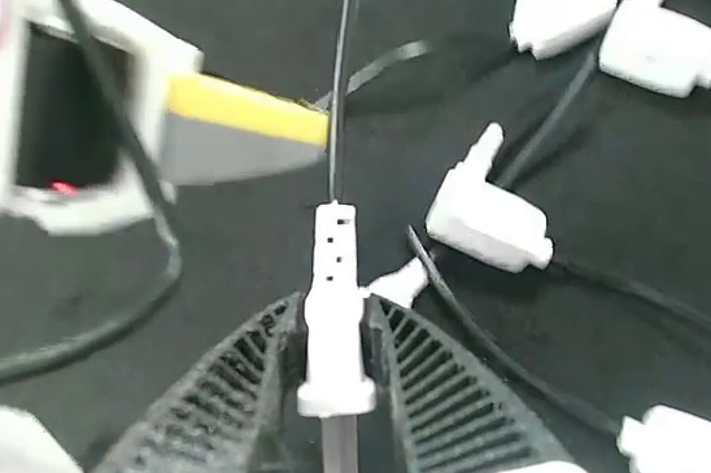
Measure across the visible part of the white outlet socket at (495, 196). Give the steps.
Real size ~ 5.0 cm
Edges: (447, 172), (547, 222)
Size in the image = sqrt((547 - 447)**2 + (222 - 172)**2) = 112 px
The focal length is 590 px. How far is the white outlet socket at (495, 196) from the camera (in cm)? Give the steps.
Distance = focal length * real size / size in the image = 590 * 5.0 / 112 = 26.3 cm
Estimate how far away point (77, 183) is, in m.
0.137
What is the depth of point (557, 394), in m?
0.250
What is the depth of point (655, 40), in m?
0.297
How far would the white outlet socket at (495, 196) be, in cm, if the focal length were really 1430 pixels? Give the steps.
Distance = focal length * real size / size in the image = 1430 * 5.0 / 112 = 63.8 cm
